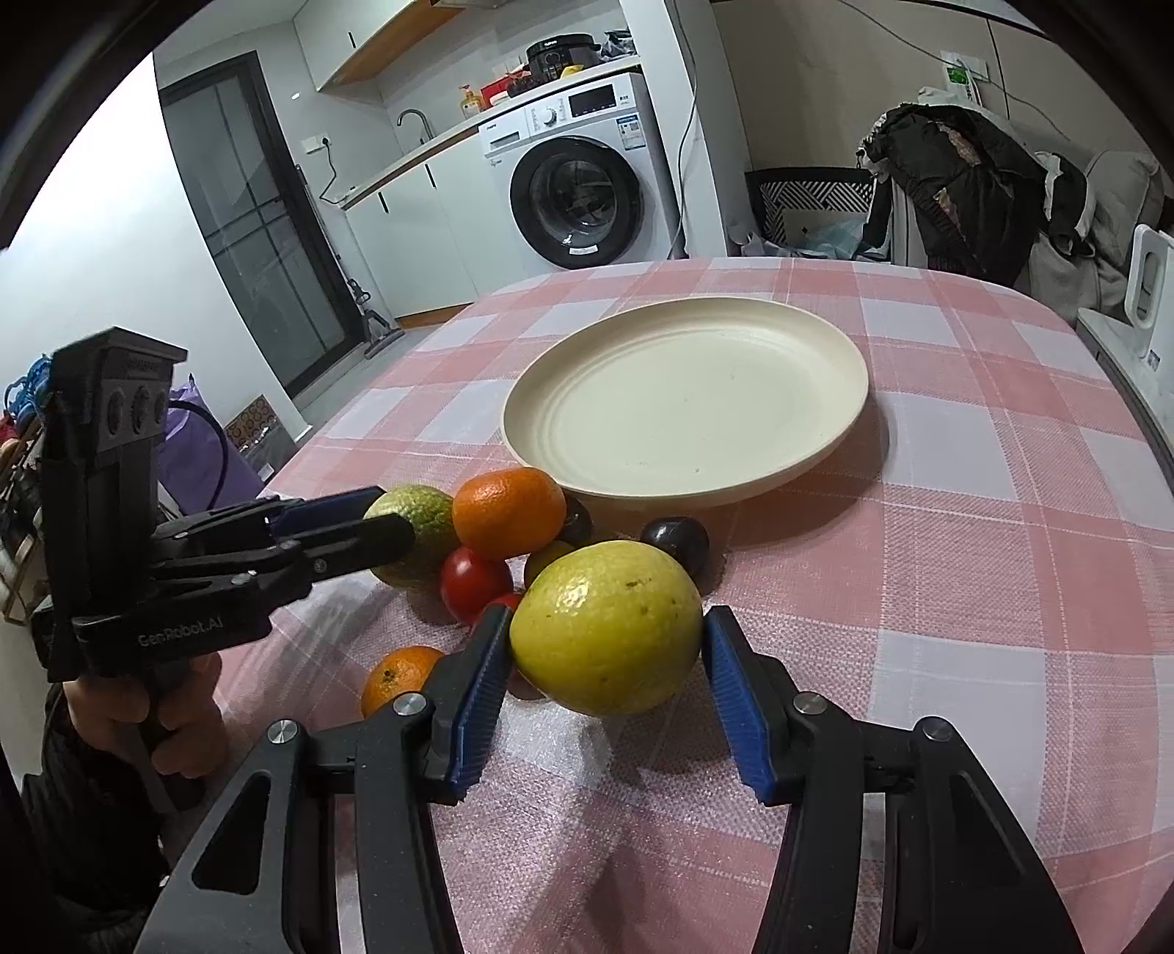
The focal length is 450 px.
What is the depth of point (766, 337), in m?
0.258
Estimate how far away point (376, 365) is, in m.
2.059
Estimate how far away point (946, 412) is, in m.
0.187
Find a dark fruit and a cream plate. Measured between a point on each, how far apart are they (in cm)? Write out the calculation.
Dark fruit: pixel (682, 538), depth: about 15.4 cm
Cream plate: pixel (703, 402), depth: about 23.4 cm
Offset in the image plane: about 7.1 cm
Depth offset = 23.4 - 15.4 = 8.0 cm
Straight-line distance = sqrt(offset in the image plane^2 + depth offset^2) = sqrt(7.1^2 + 8.0^2) = 10.7 cm
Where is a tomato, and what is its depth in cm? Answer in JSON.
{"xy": [470, 581], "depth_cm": 15.5}
